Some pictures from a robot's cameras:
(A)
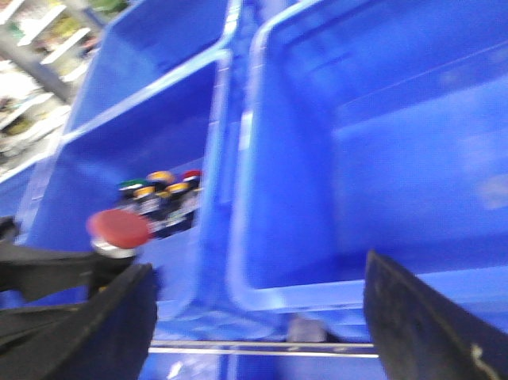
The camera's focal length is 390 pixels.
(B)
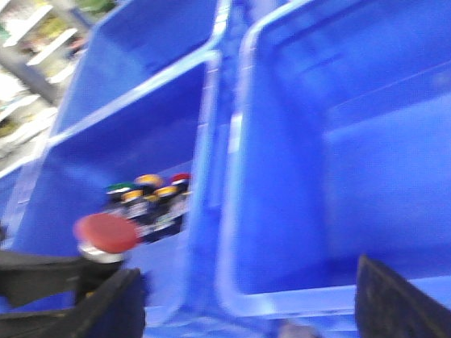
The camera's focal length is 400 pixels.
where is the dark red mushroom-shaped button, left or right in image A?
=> Left.
